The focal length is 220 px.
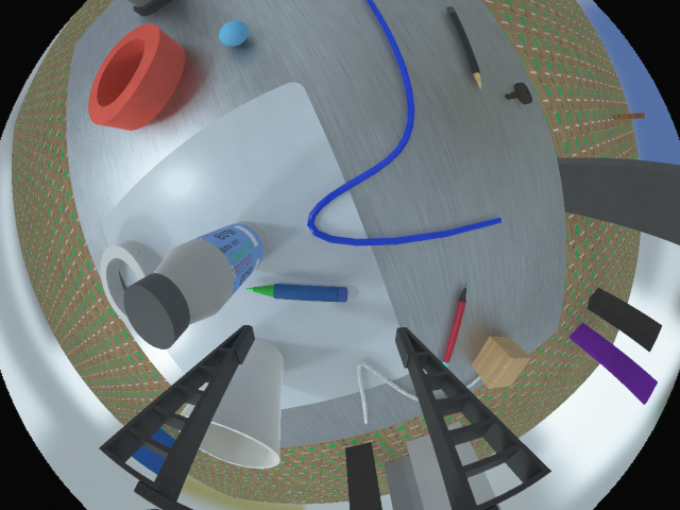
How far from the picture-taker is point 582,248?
3.370 feet

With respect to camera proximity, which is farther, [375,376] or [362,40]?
[375,376]

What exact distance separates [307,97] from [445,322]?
25.5cm

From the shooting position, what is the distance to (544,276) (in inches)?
8.27

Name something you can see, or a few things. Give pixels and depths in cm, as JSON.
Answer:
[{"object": "pen", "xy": [456, 327], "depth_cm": 20.9}, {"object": "cube", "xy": [499, 361], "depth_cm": 19.5}, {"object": "cup", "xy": [249, 411], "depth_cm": 11.9}, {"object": "marker", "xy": [303, 292], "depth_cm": 18.3}, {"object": "bottle", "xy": [193, 282], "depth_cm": 8.3}]

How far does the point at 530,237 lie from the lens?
0.193m

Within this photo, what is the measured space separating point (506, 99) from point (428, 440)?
228.9 centimetres

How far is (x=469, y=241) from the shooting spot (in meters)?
0.191

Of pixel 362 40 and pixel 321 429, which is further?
pixel 321 429

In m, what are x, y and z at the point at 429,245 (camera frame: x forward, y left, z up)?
(0.190, -0.081, 0.008)

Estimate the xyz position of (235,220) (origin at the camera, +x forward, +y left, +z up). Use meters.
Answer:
(0.176, 0.090, 0.030)

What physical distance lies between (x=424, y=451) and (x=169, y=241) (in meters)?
2.248

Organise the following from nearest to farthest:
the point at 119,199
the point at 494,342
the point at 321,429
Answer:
the point at 119,199 → the point at 494,342 → the point at 321,429

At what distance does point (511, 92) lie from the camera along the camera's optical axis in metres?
0.144

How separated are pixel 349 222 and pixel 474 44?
0.249 m

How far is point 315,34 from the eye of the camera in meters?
0.131

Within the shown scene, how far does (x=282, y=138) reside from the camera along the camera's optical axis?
0.524ft

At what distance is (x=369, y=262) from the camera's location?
0.192 meters
